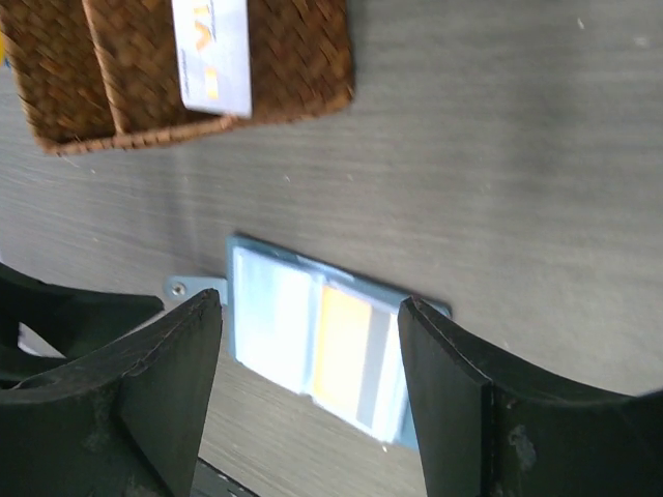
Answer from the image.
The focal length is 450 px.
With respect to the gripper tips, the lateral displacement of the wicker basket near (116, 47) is 10 centimetres to the left.
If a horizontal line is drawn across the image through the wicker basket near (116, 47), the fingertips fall below it.
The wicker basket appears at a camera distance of 22 centimetres.
